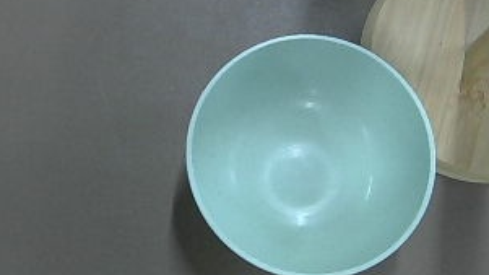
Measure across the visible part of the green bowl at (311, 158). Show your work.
Actual span ≈ 13.4 cm
Edge pixels: (186, 157), (434, 157)
Apparent span = 434 - 186 = 248 px
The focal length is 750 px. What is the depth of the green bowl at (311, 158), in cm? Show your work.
Distance = focal length · actual span / apparent span = 750 · 13.4 / 248 = 40.5 cm
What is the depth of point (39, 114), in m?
0.46
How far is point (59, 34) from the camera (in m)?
0.47
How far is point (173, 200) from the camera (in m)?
0.45
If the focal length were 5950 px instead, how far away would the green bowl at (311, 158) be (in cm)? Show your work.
Distance = focal length · actual span / apparent span = 5950 · 13.4 / 248 = 321.5 cm
